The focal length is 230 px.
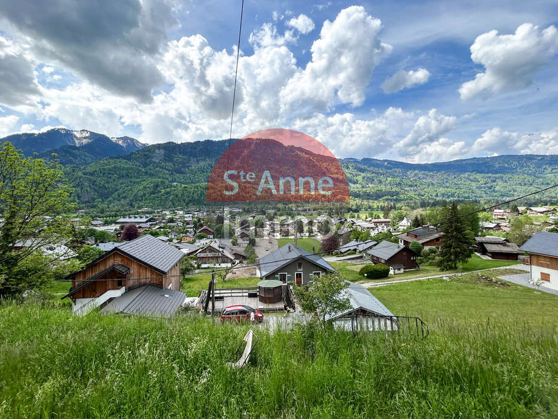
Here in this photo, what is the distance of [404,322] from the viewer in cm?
402

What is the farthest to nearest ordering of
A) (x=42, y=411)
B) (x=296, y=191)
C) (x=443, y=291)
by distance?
(x=296, y=191)
(x=443, y=291)
(x=42, y=411)

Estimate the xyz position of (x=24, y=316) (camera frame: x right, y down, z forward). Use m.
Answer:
(-4.85, 2.04, 4.37)

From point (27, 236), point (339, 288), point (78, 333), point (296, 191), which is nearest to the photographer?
point (78, 333)

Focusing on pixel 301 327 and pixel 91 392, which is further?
pixel 301 327

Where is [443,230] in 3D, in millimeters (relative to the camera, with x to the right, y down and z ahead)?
(23521, 3014, 33520)

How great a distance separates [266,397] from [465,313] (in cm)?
2094

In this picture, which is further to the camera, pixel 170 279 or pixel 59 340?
pixel 170 279

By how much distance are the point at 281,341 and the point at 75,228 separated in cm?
1528

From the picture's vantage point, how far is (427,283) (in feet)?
90.2

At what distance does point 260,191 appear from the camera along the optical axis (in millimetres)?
73646

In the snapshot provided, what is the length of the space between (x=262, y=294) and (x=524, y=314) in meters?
19.6

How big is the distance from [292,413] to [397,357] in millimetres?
1483

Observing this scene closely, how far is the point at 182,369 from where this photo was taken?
2.97 metres

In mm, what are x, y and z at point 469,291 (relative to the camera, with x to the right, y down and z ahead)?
(19298, 8313, 24137)

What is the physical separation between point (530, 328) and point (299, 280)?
76.3 feet

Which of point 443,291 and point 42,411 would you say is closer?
point 42,411

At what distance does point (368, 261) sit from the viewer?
44921 mm

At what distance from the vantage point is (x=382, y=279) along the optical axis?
33508 mm

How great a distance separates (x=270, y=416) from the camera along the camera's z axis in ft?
7.73

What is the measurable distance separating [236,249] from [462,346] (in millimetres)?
53709

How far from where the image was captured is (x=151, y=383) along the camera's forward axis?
259cm

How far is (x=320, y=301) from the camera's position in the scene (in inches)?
309
